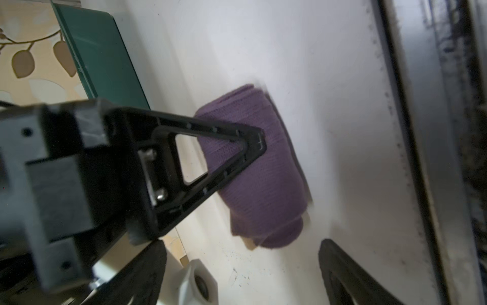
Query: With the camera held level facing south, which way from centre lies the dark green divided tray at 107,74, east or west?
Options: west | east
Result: east
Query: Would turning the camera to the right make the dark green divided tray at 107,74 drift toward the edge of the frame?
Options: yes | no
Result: yes
